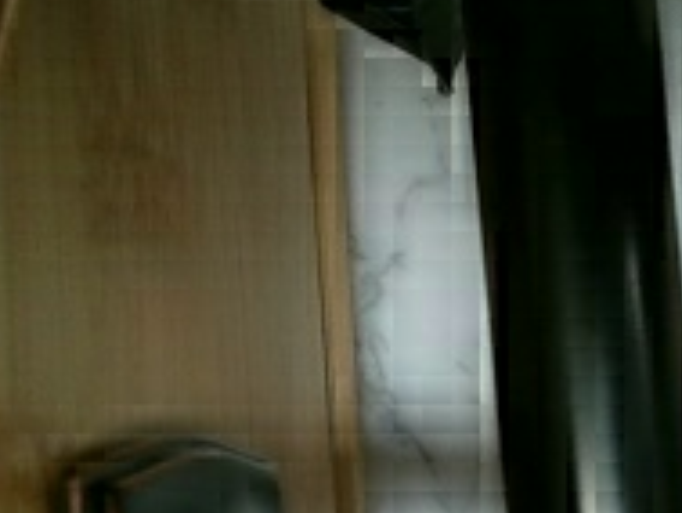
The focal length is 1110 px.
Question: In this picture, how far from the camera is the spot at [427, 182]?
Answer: It's about 21.2 cm away.

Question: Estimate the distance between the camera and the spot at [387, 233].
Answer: Somewhere near 21.2 cm.

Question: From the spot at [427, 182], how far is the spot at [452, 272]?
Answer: Estimated: 1.8 cm.

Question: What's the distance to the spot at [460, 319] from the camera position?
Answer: Roughly 20.7 cm from the viewpoint.

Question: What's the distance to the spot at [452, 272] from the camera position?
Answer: It's 20.8 cm away.

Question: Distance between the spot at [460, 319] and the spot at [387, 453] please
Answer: Roughly 2.9 cm.

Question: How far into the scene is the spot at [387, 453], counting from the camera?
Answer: 20.9 cm, roughly.

